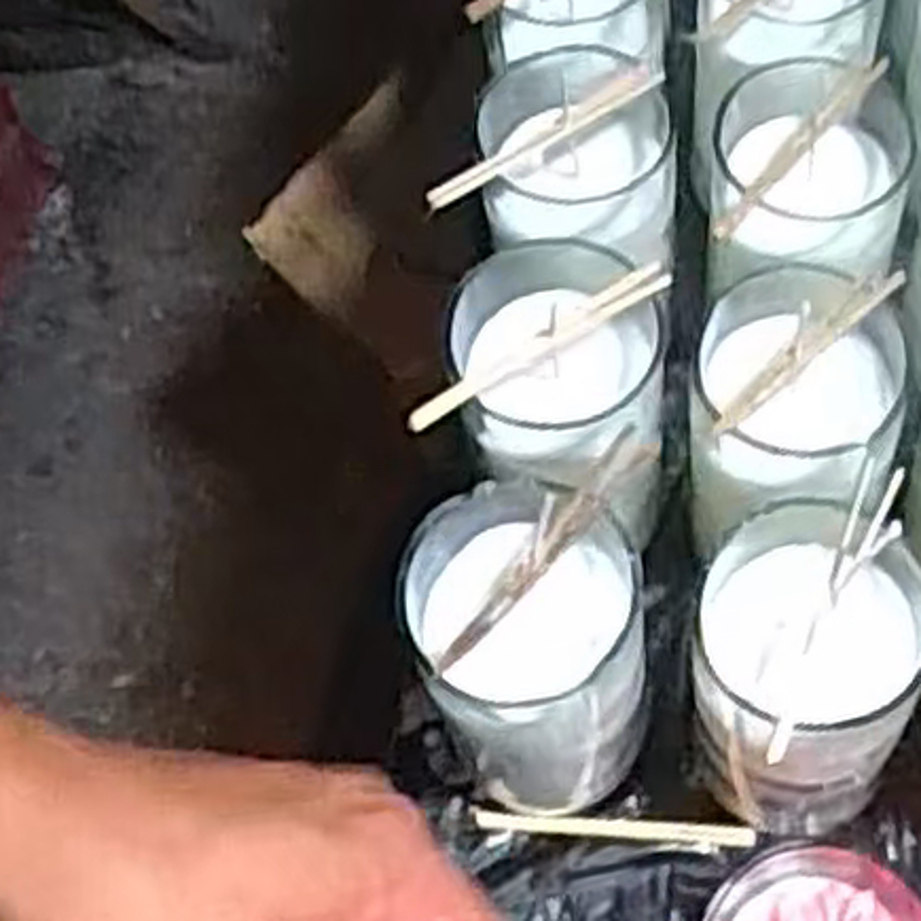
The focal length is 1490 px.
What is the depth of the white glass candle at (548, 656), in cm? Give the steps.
Opposite edges: (522, 481), (522, 812)
Actual span ≈ 10.3 cm
Span in pixels = 812 − 481 = 331 px
Distance from the camera = focal length × actual span / span in pixels = 1490 × 10.3 / 331 = 46.4 cm
